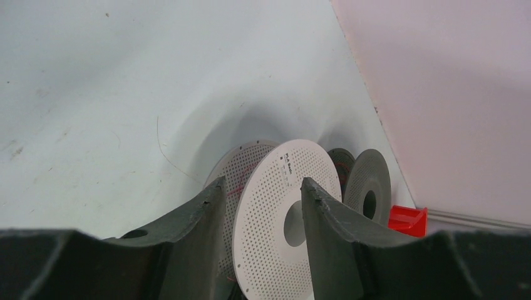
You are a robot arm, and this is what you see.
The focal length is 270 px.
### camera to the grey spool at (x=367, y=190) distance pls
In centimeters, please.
It's about 45.5 cm away.

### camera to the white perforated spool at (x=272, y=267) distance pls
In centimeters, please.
It's about 28.4 cm away.

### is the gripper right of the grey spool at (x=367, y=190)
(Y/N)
N

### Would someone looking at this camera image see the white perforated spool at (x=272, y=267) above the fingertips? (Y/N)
N.

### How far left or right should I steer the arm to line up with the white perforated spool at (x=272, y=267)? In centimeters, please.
Should be 0.6 cm to the right.

